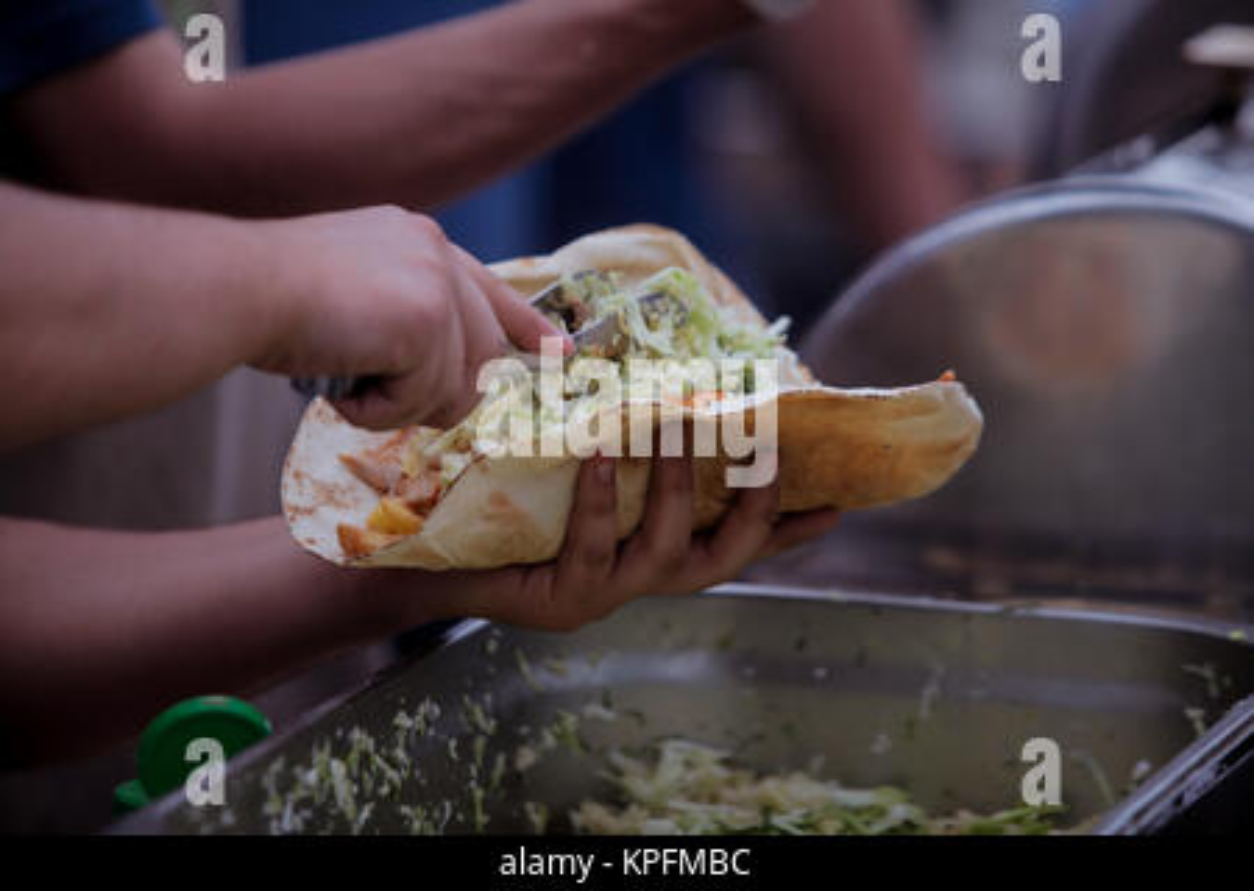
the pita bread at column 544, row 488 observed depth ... 92.6 centimetres.
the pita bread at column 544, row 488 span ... 28.0 centimetres.
